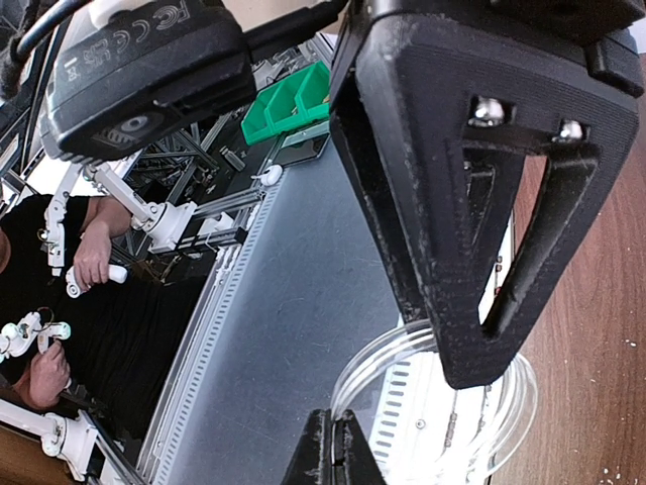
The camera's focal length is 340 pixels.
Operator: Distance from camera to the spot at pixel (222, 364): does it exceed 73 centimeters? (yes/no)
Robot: No
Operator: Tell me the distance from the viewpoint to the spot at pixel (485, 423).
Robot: 26.5 centimeters
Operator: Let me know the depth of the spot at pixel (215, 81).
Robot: 6.2 centimeters
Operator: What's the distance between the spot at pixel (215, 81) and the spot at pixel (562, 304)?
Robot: 35.1 centimeters
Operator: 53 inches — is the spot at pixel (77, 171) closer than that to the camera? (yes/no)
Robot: Yes
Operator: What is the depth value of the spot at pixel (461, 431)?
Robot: 27.3 centimeters
